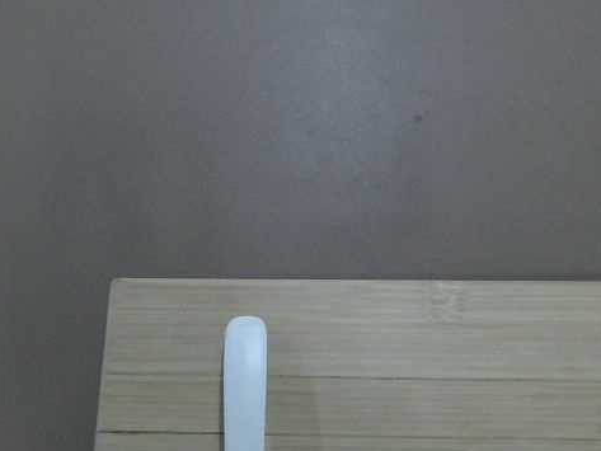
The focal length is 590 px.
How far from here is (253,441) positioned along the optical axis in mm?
215

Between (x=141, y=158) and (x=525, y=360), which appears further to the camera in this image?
(x=141, y=158)

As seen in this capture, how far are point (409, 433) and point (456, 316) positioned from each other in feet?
0.171

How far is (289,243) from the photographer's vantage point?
27.5 centimetres

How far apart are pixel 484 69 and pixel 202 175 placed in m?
0.155

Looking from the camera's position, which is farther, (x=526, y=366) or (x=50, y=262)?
(x=50, y=262)

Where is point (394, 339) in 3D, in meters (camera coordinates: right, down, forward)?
(0.039, 0.047, 0.245)

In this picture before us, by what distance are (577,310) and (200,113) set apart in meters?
0.195

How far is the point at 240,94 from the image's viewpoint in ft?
0.985

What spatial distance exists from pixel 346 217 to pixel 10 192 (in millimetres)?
162

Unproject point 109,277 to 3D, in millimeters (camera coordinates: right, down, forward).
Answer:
(-88, 24, 265)

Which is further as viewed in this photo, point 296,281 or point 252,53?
point 252,53

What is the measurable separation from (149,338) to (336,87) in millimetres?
157

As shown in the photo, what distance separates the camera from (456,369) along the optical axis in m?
0.243

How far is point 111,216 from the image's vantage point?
27.5cm

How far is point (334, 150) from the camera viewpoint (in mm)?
292

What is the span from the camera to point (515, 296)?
0.254 metres

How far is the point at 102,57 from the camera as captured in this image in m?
0.304

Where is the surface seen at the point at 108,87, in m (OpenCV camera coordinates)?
(-0.099, -0.071, 0.298)

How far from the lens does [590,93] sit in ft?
1.015

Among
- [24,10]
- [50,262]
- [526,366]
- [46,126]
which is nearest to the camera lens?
[526,366]

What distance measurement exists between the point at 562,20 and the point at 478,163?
0.098m

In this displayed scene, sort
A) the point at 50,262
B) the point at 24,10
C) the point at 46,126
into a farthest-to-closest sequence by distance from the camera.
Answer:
the point at 24,10 > the point at 46,126 > the point at 50,262
